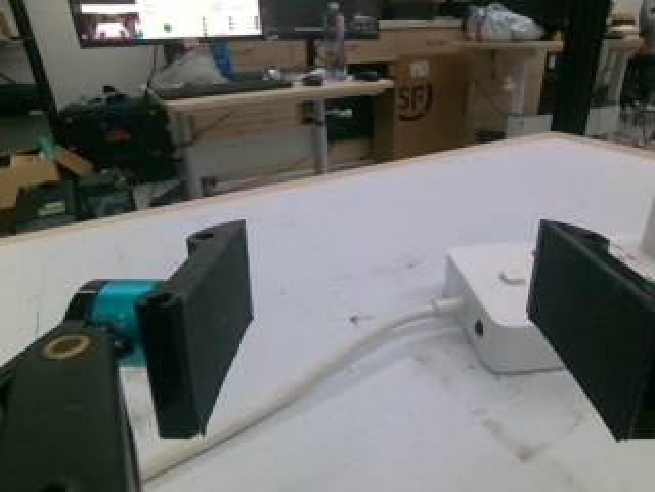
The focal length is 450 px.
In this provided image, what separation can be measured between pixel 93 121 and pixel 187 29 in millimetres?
1201

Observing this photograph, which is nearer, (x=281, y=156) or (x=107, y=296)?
(x=107, y=296)

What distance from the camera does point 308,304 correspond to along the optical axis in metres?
0.288

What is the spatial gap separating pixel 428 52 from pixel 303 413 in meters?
2.872

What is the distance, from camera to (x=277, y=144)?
2045mm

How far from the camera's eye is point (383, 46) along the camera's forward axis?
264.7 cm

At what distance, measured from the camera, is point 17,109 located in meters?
2.516

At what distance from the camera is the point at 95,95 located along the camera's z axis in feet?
8.965

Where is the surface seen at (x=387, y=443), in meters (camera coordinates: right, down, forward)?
(0.026, 0.085, 0.189)

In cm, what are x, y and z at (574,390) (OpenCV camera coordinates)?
(11.9, 7.0, 20.7)

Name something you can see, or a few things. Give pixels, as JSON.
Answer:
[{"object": "cable", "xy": [328, 359]}]

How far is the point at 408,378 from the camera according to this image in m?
0.224

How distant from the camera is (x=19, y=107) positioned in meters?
2.518

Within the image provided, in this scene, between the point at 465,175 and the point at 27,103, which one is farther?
the point at 27,103

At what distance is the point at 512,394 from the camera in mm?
209

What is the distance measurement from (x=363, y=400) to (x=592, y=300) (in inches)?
5.82

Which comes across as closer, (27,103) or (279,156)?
(279,156)

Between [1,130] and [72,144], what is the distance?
478mm
